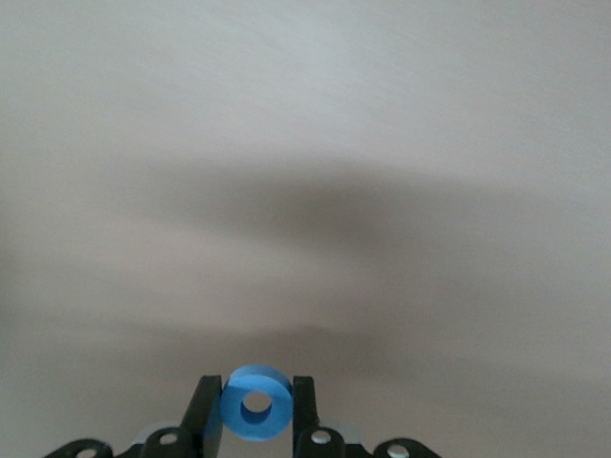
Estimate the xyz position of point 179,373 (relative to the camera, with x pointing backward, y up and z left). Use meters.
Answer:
(-0.232, -0.076, 0.066)

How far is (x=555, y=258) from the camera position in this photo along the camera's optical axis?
0.21m

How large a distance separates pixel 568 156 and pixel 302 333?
14.7 cm

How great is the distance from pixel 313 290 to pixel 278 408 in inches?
2.98

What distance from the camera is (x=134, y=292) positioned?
222 millimetres

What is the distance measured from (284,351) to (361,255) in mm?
64

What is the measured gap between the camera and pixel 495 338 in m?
0.22

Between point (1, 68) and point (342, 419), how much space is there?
0.24m

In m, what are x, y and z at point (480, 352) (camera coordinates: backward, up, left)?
(-0.226, -0.061, -0.086)

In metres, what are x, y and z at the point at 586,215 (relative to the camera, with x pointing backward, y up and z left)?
(-0.210, 0.006, -0.128)

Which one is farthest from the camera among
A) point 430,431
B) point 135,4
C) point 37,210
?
point 430,431

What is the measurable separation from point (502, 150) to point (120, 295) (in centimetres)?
19.5

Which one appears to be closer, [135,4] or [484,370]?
[135,4]

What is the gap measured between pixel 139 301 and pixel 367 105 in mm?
146

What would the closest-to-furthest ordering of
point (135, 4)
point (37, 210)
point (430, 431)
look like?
point (135, 4)
point (37, 210)
point (430, 431)

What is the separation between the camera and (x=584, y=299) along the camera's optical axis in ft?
0.72

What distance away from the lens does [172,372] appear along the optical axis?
23.2 cm

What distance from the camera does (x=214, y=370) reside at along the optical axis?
0.23 m

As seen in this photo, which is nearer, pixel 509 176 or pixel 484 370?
pixel 509 176

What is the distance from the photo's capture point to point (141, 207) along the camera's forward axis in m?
0.21

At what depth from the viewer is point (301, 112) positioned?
20.2 cm

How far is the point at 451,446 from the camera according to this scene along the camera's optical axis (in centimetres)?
23.8
